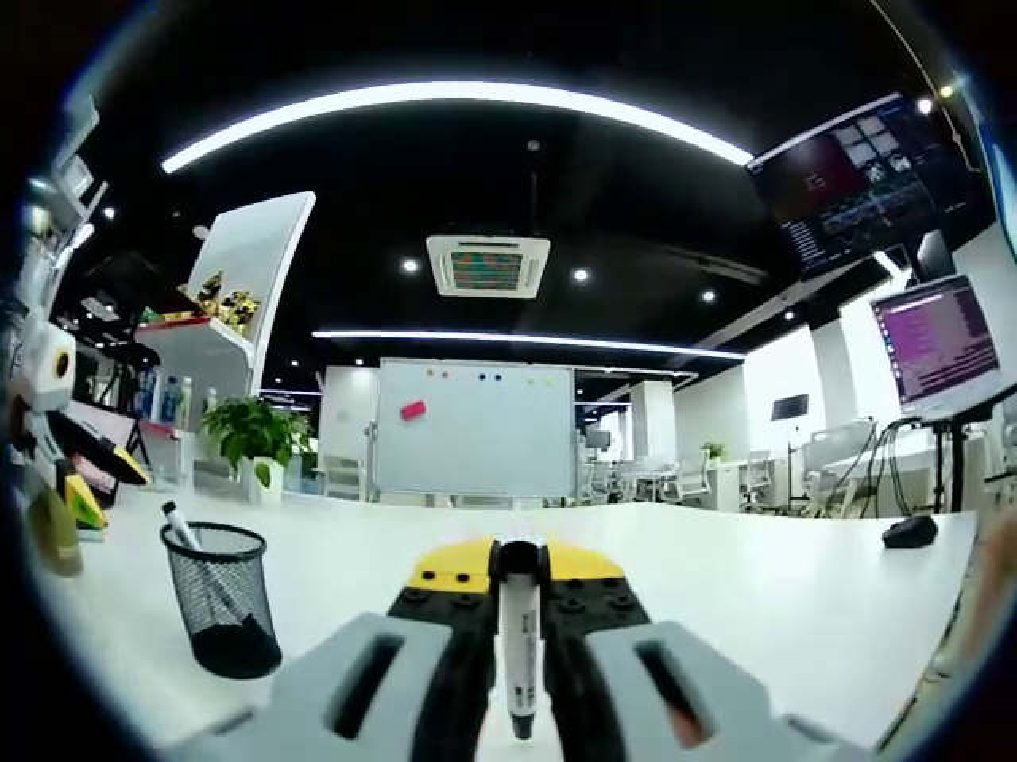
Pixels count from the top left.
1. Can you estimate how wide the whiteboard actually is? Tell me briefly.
57.7 cm wide.
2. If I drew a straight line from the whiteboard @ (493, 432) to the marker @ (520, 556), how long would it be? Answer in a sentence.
I'd say 133.5 cm.
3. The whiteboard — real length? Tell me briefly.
Maybe 86.4 cm.
